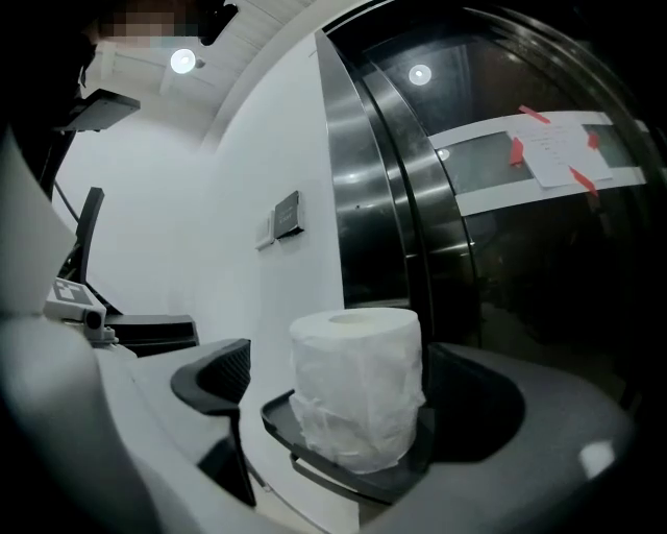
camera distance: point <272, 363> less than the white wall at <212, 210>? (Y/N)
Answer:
Y.
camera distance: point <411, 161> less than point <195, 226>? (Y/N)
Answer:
Y.
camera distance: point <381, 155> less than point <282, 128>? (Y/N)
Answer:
Y.
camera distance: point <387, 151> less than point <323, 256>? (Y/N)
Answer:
N.
